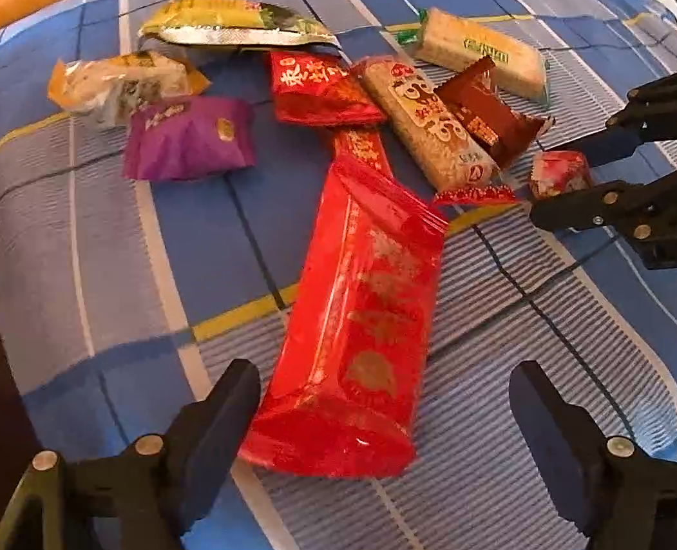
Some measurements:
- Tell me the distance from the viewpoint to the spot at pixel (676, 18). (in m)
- Around 0.334 m.
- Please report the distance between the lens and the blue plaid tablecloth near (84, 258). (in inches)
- Around 5.8 in.
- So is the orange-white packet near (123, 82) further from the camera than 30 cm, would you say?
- No.
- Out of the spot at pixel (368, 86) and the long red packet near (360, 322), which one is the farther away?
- The spot at pixel (368, 86).
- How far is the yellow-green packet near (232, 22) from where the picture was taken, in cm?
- Around 17.6 cm.
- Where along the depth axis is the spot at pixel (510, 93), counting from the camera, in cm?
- Around 21.5 cm.
